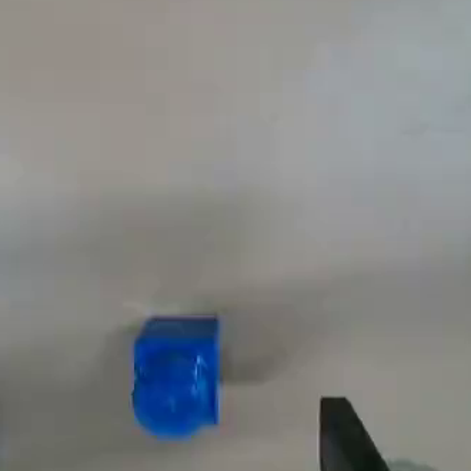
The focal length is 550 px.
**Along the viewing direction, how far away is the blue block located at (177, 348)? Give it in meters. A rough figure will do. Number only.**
0.22

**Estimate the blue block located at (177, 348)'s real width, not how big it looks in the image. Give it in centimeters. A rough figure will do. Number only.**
3

